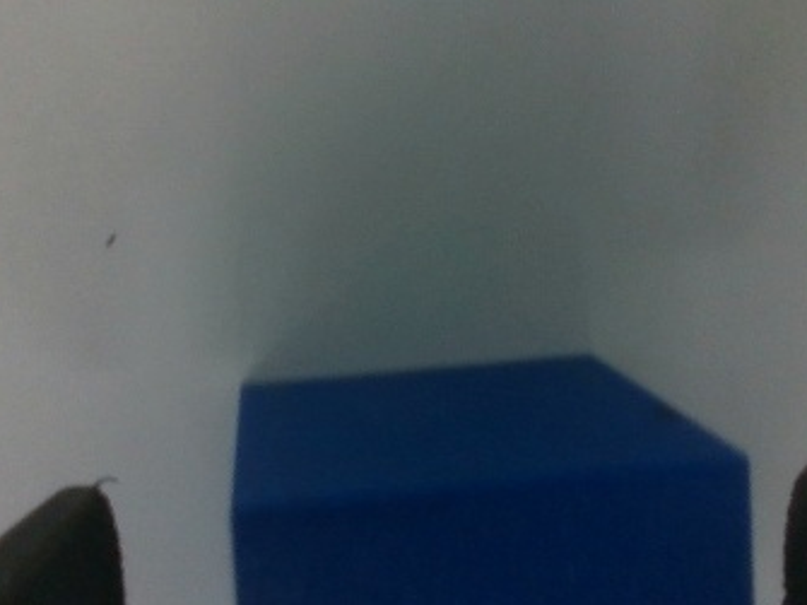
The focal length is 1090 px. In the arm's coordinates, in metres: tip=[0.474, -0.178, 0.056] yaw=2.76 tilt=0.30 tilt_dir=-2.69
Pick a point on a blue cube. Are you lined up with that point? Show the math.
Blue cube: pixel (490, 517)
Going straight down, the gripper lands at: (452, 562)
Gap right in the picture ≈ 0.004 m
Gap up in the picture ≈ 0.007 m
Picture right, in the arm's axes = (cos(yaw), sin(yaw)) = (cos(2.76), sin(2.76)) = (-0.928, 0.372)
Picture up, in the arm's axes = (-sin(yaw), cos(yaw)) = (-0.372, -0.928)
Move = gap right × picture right + gap up × picture up = 0.004 × (-0.928, 0.372) + 0.007 × (-0.372, -0.928) = (-0.006, -0.005) m
New position = tip + move = (0.474, -0.178) + (-0.006, -0.005) = (0.468, -0.183) m
Distance to move = √((-0.006)² + (-0.005)²) = 0.008 m
Lined up (within 0.02 m)? 0.008 < 0.02, so yes
